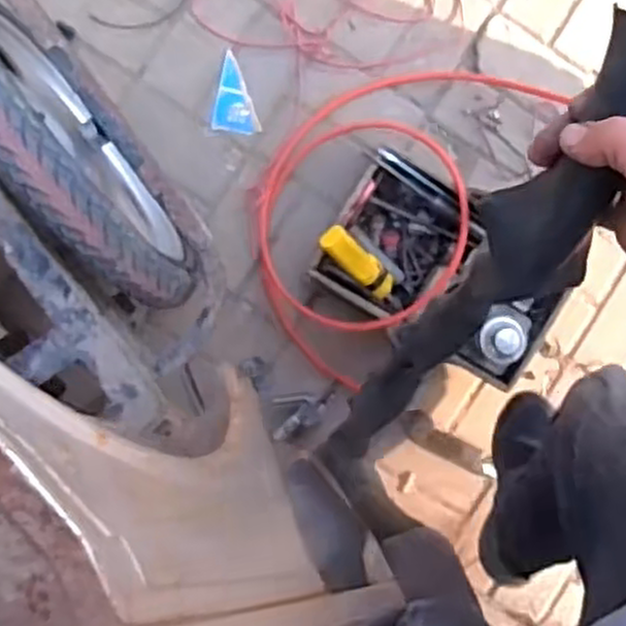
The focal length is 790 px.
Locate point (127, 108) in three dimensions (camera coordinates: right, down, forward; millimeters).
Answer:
(-274, -308, 1186)

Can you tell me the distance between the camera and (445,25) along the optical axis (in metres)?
1.151

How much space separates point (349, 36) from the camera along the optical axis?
3.796 feet

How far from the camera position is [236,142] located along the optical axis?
1.187 meters

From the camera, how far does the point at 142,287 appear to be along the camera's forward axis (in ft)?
2.838

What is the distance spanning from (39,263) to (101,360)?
0.385ft

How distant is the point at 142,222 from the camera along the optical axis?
1.040 meters

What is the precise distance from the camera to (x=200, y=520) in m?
0.450

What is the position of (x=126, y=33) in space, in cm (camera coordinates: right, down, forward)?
(-27.3, -41.4, 116.0)

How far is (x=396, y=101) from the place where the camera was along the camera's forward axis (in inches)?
46.06

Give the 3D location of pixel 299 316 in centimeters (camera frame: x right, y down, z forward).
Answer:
(-1.7, 0.0, 120.8)

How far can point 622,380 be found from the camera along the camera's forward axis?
73.1 cm

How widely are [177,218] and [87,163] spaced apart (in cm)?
12.5

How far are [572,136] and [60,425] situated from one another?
278 mm

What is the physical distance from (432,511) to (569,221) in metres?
0.937

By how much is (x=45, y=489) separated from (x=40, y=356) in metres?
0.537

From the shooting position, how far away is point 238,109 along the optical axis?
117.4cm
